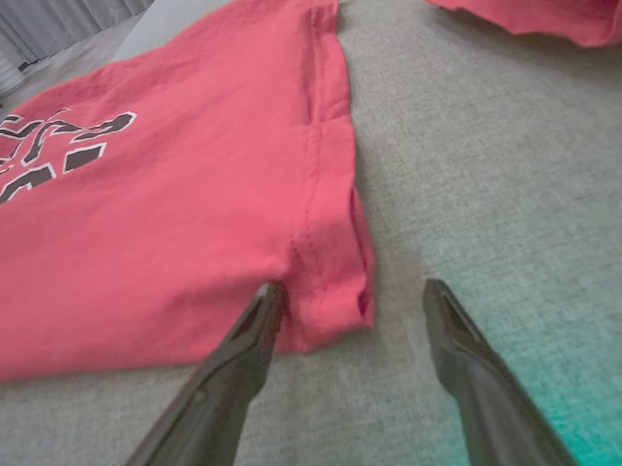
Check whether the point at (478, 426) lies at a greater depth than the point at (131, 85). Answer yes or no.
no
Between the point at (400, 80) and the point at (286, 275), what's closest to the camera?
the point at (286, 275)
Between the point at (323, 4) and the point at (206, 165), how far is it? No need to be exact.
~16 centimetres
